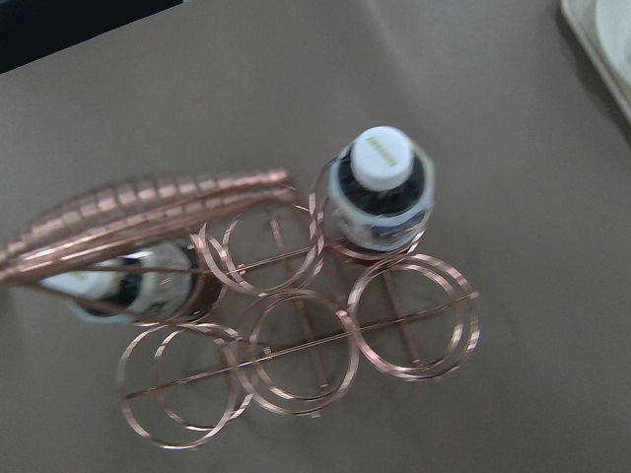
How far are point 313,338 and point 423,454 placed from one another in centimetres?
13.9

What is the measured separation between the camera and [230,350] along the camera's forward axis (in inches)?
16.94

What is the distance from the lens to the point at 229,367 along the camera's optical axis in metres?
0.427

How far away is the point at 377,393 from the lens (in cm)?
41.4

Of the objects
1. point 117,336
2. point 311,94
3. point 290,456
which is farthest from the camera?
point 311,94

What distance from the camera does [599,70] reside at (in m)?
0.453

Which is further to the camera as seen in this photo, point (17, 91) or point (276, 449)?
point (17, 91)

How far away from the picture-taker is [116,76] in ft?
1.651

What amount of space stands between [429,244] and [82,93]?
405mm

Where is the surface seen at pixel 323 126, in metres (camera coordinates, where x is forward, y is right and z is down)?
(0.474, 0.008, -0.117)

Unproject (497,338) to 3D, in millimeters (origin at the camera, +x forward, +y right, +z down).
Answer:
(418, 165, 91)

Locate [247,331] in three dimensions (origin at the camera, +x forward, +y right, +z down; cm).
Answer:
(43.4, -6.4, 8.7)

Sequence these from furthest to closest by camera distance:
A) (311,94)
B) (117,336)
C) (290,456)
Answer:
1. (311,94)
2. (117,336)
3. (290,456)

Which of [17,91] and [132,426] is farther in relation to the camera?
[17,91]

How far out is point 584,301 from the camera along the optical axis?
1.378ft

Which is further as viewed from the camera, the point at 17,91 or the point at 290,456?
the point at 17,91

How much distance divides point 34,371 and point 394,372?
343 millimetres

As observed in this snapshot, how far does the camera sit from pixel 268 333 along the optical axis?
1.417 ft

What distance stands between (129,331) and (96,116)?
0.235 m

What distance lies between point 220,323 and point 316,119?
22.8 cm

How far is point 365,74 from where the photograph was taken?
19.08 inches

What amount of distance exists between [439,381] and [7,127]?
1.706 ft

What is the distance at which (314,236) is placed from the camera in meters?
0.448
